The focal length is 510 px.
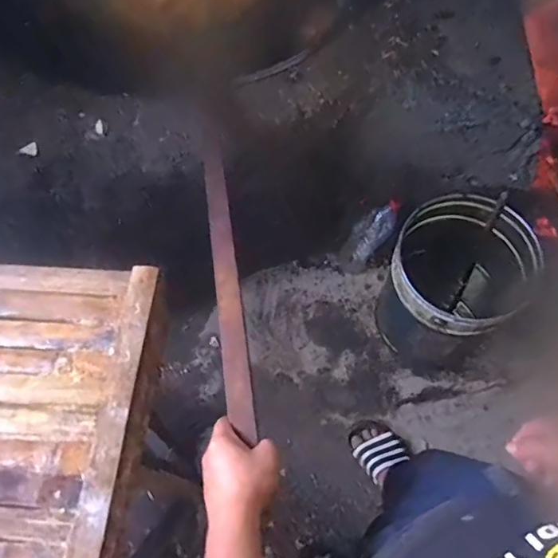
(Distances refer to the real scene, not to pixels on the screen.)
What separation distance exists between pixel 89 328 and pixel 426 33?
97.4 centimetres

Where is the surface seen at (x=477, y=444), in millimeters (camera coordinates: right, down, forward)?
(530, 443, 1369)

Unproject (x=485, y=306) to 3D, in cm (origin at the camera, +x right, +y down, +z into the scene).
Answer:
(57.0, 7.6, 141.9)

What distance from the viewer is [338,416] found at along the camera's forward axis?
1.386 meters

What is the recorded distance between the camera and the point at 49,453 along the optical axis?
61.2 cm

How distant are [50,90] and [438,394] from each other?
46.48 inches

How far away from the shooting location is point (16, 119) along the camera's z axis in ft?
3.425

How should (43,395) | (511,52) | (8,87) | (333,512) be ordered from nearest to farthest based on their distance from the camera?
(43,395) < (8,87) < (511,52) < (333,512)

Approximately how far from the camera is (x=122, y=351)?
2.160ft

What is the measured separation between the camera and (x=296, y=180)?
1.396 metres

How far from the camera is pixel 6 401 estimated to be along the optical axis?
2.124ft

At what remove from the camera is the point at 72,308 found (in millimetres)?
708

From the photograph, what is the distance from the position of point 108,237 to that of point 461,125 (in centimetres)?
83.1

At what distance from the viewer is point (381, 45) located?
3.726ft

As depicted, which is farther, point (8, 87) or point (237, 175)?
point (237, 175)

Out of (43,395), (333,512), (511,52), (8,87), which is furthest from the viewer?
(333,512)

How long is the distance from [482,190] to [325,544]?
96.5 centimetres

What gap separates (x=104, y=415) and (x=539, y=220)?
1448 mm

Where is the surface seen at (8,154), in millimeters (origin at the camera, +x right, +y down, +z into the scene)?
(-565, -260, 1078)

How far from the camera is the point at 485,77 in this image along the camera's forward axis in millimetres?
1154

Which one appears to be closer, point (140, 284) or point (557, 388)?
point (140, 284)

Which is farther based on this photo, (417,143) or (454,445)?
(454,445)

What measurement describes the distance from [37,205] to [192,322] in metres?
0.544
